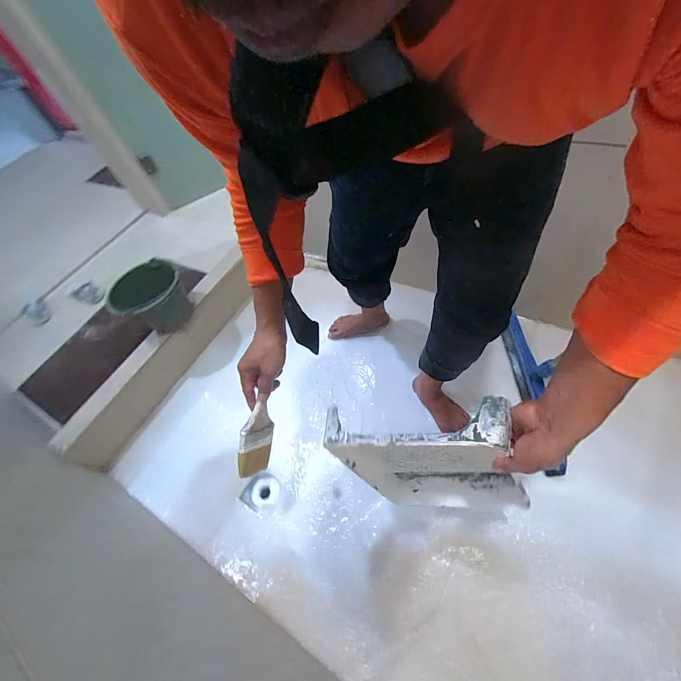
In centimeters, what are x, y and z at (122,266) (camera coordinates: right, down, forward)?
(-116.0, -38.6, 174.5)

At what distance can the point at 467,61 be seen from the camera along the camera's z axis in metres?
0.203

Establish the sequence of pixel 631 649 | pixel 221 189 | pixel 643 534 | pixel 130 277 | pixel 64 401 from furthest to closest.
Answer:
1. pixel 221 189
2. pixel 64 401
3. pixel 130 277
4. pixel 643 534
5. pixel 631 649

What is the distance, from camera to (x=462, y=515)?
834mm

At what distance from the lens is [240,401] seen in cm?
125.8

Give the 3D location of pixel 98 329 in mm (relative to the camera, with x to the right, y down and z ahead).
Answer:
(-1233, -52, 1664)

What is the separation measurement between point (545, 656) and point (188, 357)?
1.352m

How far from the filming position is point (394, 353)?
45.55 inches

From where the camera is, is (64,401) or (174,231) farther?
(174,231)

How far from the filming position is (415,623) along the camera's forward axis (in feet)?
2.385

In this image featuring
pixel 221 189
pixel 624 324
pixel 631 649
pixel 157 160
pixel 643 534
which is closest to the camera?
pixel 624 324

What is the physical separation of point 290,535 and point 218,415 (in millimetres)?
525

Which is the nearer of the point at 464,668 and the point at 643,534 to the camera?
the point at 464,668

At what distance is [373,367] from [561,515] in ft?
2.166

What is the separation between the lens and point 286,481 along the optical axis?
39.24 inches

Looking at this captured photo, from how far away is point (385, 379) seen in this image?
1.118 meters

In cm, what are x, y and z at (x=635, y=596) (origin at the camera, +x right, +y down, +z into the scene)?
(65.3, 57.0, 69.4)

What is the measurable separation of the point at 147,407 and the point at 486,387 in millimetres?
1176

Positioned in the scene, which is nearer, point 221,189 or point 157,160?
point 157,160

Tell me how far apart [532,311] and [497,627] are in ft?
2.849

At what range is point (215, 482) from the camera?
1.064 meters

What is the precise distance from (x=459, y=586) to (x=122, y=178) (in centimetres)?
233.9

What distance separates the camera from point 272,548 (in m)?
0.889
